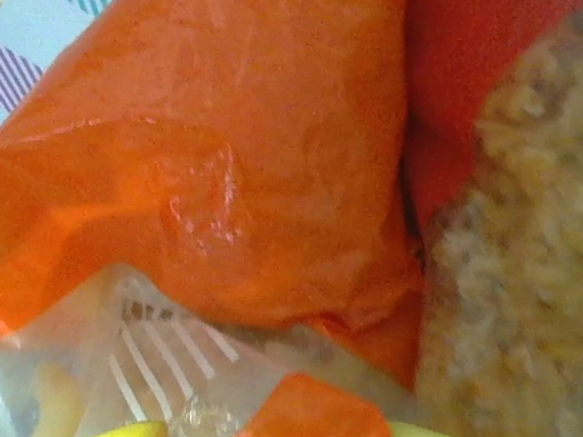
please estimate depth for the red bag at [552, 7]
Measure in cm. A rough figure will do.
10
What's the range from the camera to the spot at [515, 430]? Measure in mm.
96
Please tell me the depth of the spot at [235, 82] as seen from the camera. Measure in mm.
114
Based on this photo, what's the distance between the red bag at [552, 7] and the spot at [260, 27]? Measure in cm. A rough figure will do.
5
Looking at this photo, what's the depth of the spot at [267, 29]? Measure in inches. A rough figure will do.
5
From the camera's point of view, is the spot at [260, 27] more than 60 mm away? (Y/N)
Y
